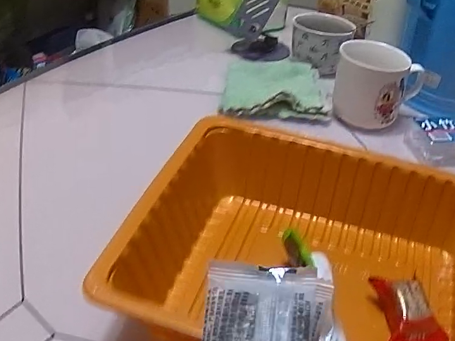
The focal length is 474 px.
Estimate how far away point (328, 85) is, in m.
0.600
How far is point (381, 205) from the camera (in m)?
0.396
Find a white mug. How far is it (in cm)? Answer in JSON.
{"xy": [377, 92], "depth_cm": 48.5}
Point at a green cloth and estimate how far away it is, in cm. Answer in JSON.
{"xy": [272, 89], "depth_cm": 53.5}
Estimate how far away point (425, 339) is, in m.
0.312
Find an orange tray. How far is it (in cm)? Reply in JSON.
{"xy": [152, 243], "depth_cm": 32.5}
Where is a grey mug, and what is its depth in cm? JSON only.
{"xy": [323, 38], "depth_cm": 57.3}
